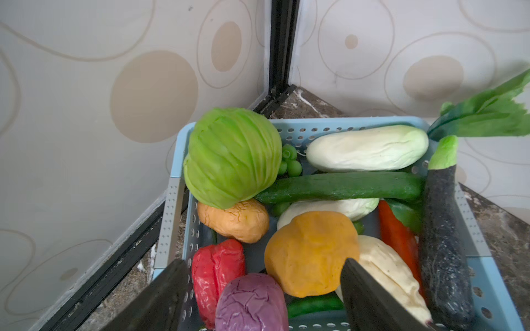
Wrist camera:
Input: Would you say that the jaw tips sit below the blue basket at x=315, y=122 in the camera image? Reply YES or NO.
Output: YES
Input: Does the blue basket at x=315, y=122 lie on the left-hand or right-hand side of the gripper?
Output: Right
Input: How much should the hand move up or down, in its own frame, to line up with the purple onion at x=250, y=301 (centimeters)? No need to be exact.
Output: 5 centimeters down
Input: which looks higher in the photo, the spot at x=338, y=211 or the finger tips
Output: The spot at x=338, y=211
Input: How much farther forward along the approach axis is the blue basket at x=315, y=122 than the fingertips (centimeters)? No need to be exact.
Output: 16 centimeters
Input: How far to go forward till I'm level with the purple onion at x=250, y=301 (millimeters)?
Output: 15 millimeters
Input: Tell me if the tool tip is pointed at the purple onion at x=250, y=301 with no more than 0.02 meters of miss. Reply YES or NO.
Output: NO
